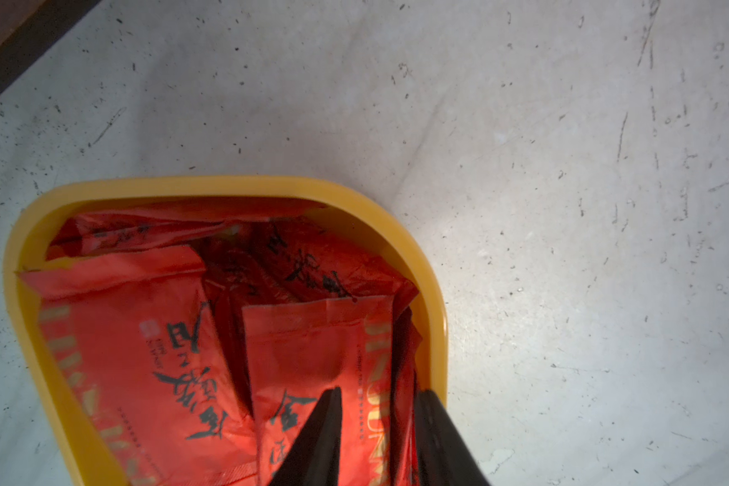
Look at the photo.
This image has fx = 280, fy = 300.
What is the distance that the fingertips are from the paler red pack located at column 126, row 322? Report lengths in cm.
8.9 cm.
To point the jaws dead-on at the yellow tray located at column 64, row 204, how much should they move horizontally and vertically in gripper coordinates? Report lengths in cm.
Left by 10.3 cm, then up by 5.8 cm.
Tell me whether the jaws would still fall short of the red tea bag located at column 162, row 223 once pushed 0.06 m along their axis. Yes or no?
No.
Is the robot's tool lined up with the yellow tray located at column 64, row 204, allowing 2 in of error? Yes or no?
No.
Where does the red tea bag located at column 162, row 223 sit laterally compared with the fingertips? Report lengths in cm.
Left by 7.3 cm.
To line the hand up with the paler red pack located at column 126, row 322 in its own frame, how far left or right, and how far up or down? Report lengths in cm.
Left by 8.5 cm, then up by 2.5 cm.
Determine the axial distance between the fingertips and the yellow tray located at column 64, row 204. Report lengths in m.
0.025 m.
